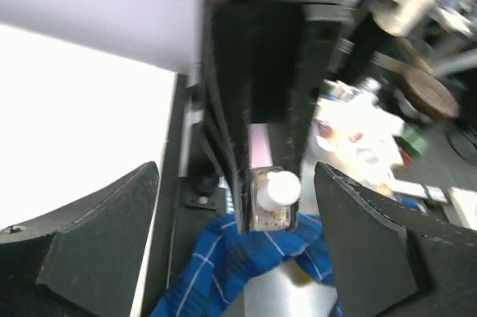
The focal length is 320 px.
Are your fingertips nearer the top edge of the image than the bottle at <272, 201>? Yes
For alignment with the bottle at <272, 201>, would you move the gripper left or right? Right
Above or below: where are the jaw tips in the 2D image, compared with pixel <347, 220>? Above
